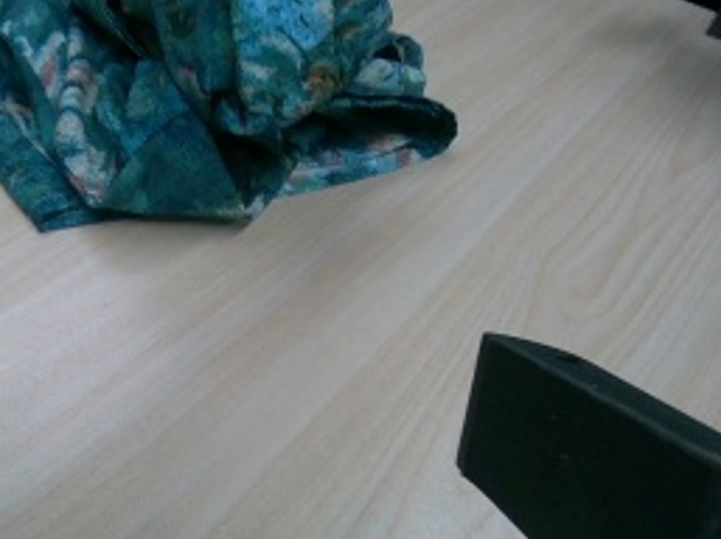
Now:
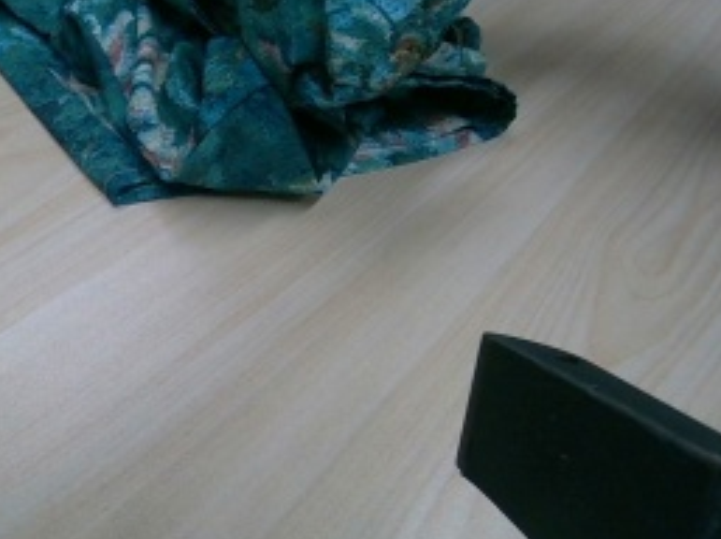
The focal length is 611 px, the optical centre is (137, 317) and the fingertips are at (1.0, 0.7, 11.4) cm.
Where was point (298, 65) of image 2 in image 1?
[215, 93]
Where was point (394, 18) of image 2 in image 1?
[304, 46]
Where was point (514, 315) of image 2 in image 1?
[442, 340]
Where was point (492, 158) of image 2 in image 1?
[431, 178]
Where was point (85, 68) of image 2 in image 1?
[19, 90]
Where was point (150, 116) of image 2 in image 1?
[76, 141]
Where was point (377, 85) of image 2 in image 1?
[290, 113]
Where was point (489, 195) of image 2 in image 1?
[426, 216]
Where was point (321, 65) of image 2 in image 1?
[235, 93]
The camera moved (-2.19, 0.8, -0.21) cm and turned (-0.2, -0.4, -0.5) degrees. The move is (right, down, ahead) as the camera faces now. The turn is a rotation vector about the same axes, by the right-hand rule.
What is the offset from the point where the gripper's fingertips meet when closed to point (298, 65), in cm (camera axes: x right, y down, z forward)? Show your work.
Same point in image 1: (215, 93)
Lens distortion: small
Without the rotation = (215, 93) rotated by (0.2, 0.4, 0.5) degrees = (221, 91)
Shift in x = 221 - 298 = -77 px
Pixels from centre = 221 - 137 = 84 px
Depth = (focal length * move right - pixels from centre * move ahead) / shift = (611 * (-2.19) - 84 * (-0.21)) / (-77) = (-1338.09 - (-17.64)) / (-77) = -1320.45 / (-77) = 17.1 cm
Right of the camera = (x - centre x) * depth / focal length = (298 - 137) * 17.1 / 611 = 4.5 cm
Down from the camera = (y - centre y) * depth / focal length = (65 - 317) * 17.1 / 611 = -7.1 cm
From the fingertips = (right, down, depth) - fingertips = (4.5, -7.1, 17.1) - (1.0, 0.7, 11.4) = (3.5, -7.8, 5.7) cm
Between the fingers? no
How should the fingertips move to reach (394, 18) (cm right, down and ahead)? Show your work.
Same point in image 1: (304, 46)
Lens distortion: small
Without the rotation = (304, 46) rotated by (0.2, 0.4, 0.5) degrees = (311, 44)
Shift in x = 311 - 394 = -83 px
Pixels from centre = 311 - 137 = 174 px
Depth = (focal length * move right - pixels from centre * move ahead) / shift = (611 * (-2.19) - 174 * (-0.21)) / (-83) = (-1338.09 - (-36.54)) / (-83) = -1301.55 / (-83) = 15.7 cm
Right of the camera: about 6.7 cm
Down from the camera: about -7.8 cm
From the fingertips = (right, down, depth) - fingertips = (6.7, -7.8, 15.7) - (1.0, 0.7, 11.4) = (5.7, -8.5, 4.3) cm
Between the fingers? no
